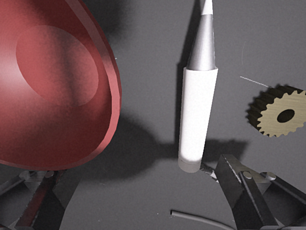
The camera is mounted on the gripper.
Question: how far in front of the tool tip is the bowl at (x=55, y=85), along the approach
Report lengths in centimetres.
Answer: About 1.2 centimetres, forward only.

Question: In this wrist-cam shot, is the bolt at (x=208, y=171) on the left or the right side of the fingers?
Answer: The bolt at (x=208, y=171)? right.

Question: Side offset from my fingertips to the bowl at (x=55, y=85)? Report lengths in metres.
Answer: I'd say 0.061 metres left.

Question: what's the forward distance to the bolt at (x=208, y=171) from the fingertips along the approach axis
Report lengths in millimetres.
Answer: About 6 millimetres, forward only.

